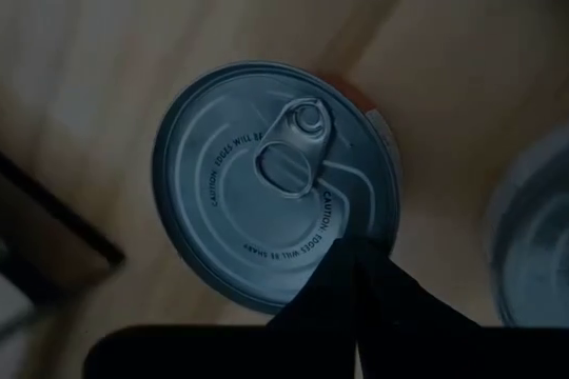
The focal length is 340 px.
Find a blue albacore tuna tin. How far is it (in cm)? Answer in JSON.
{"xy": [277, 159], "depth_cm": 10.3}
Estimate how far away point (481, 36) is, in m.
0.100
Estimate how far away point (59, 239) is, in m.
0.181
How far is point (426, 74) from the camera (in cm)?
10.7
